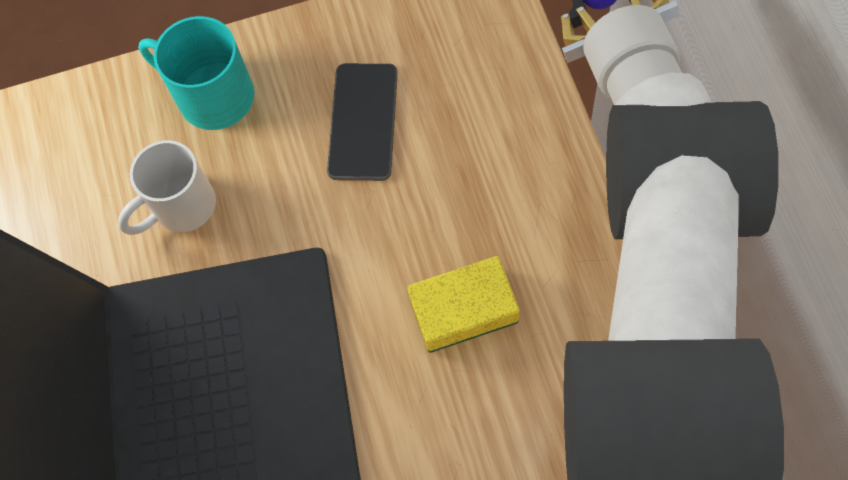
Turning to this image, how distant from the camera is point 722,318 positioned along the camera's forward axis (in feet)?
2.274

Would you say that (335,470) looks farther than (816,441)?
No

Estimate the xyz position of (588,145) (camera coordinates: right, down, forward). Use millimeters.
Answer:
(180, -103, 1158)

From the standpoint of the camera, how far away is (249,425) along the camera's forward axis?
1.051 meters

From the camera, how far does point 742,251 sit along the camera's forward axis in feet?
4.134

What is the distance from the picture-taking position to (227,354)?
3.545ft

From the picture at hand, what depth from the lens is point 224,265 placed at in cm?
111.9

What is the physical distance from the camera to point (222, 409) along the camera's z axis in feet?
3.474

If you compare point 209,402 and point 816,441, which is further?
point 816,441

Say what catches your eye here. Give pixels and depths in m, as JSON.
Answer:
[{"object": "mug", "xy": [198, 63], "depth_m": 1.215}, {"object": "phone", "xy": [363, 122], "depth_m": 1.178}]

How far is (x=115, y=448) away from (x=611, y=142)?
568 millimetres

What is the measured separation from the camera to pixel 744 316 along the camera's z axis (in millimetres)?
1323

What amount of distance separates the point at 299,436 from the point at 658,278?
46.6 cm

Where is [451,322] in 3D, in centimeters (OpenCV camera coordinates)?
(2.7, 8.2, 105.0)

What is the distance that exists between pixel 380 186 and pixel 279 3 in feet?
4.202

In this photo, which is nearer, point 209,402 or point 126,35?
point 209,402

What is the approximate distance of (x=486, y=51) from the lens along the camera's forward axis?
3.978 ft

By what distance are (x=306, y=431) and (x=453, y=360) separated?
0.536ft
